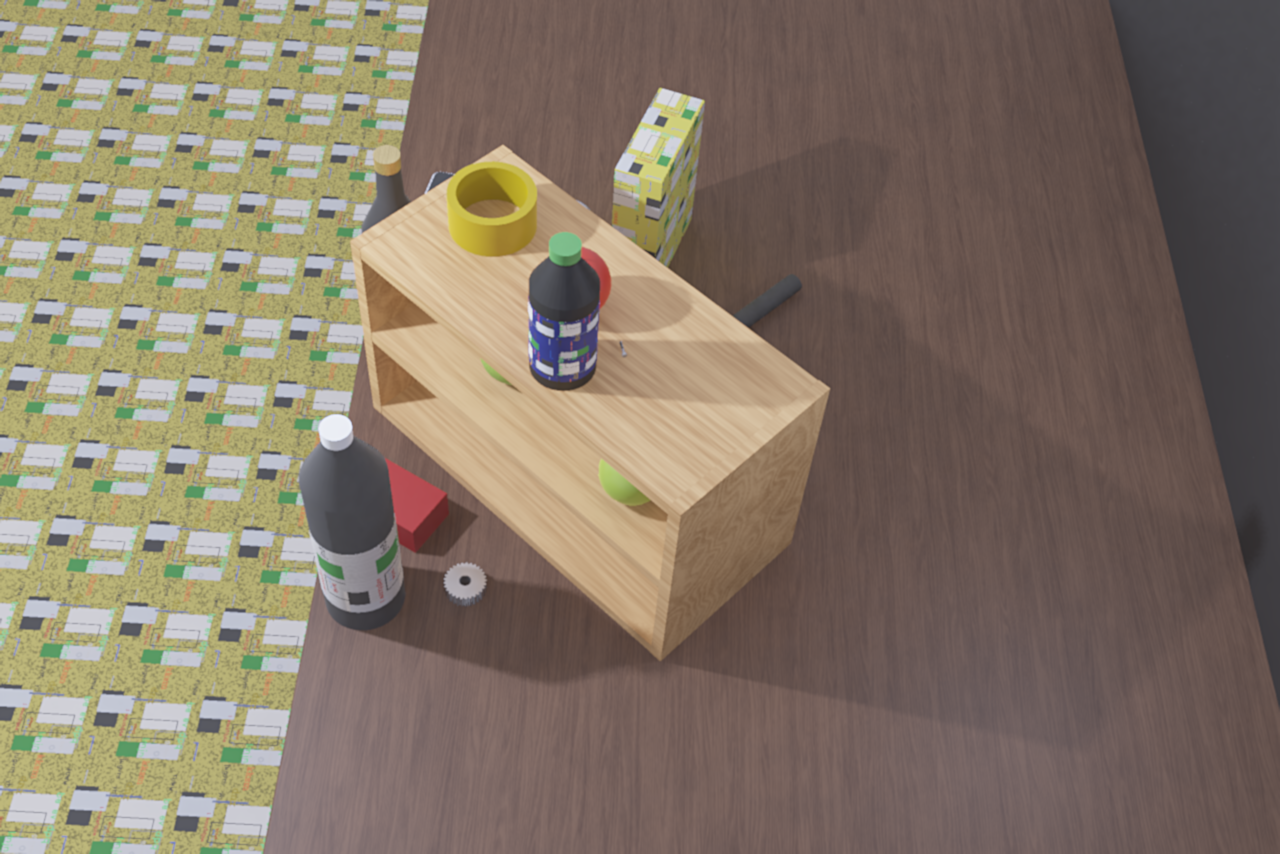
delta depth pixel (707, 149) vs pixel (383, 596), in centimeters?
In this image, pixel (707, 149) is behind pixel (383, 596) by roughly 53 centimeters.
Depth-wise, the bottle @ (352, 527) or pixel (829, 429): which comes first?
Of the bottle @ (352, 527) and pixel (829, 429), nearest the camera position is the bottle @ (352, 527).
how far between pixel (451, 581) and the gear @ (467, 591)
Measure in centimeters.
The direct distance between pixel (451, 581) and the gear @ (467, 591) works out to 2 centimeters.
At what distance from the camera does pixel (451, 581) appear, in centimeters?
Measured from the camera, pixel (451, 581) is 166 centimeters away.
